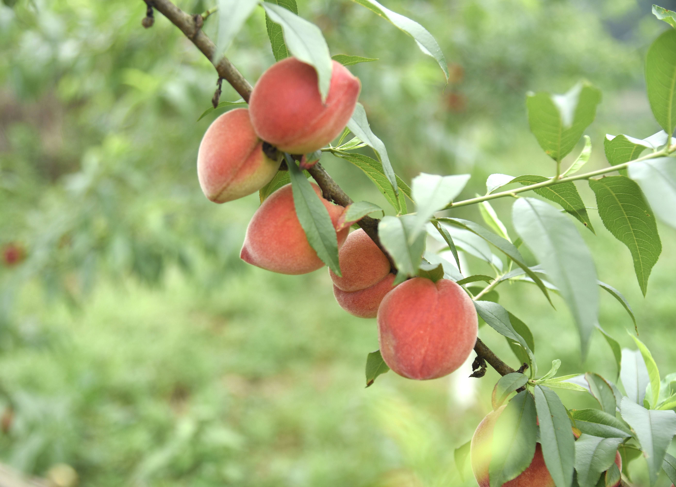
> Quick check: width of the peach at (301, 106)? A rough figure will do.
approx. 60 mm
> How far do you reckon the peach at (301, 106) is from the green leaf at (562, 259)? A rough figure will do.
approx. 179 mm
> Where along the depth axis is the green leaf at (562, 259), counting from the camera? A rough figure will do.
approx. 367 mm
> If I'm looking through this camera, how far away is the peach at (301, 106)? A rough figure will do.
approx. 413 mm
